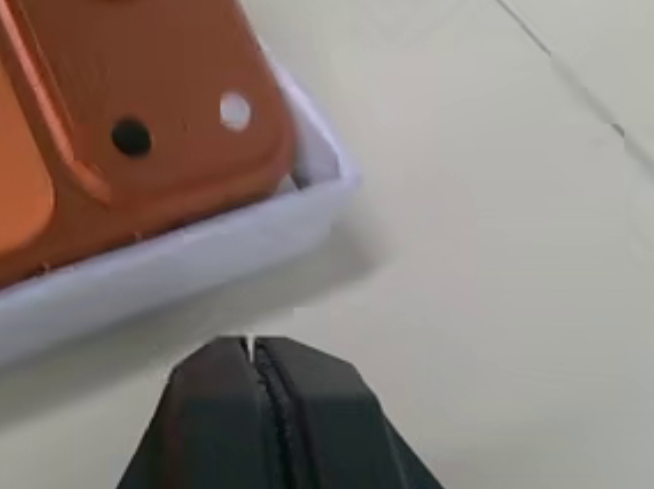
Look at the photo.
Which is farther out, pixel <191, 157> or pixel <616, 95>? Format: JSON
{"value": "pixel <616, 95>"}

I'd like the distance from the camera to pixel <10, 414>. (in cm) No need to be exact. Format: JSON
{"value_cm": 13}

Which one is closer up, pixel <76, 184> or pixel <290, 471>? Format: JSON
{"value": "pixel <290, 471>"}

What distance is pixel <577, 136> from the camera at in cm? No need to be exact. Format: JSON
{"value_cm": 23}

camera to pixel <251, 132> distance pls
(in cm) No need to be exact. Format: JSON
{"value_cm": 16}

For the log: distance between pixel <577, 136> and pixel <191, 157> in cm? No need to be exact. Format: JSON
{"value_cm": 12}

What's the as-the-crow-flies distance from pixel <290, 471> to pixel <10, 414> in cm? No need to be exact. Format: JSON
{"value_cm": 8}

